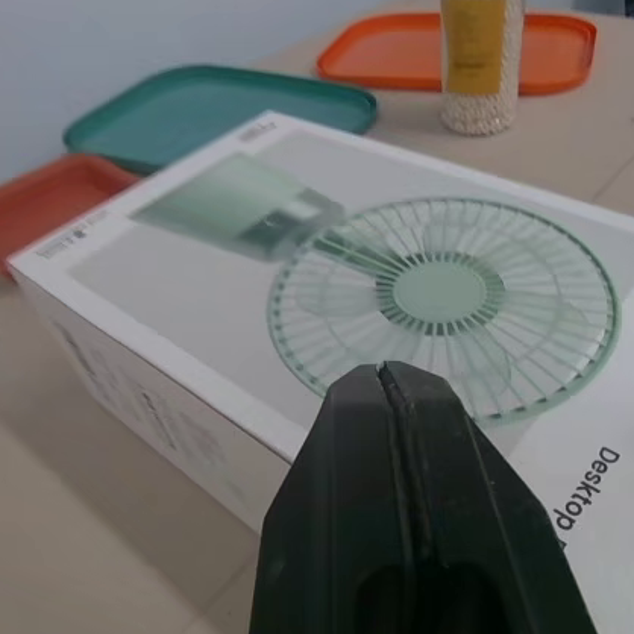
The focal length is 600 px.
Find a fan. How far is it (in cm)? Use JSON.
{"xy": [478, 293], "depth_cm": 19.6}
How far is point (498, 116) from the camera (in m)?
0.445
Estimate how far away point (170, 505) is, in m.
0.253
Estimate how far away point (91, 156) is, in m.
0.447
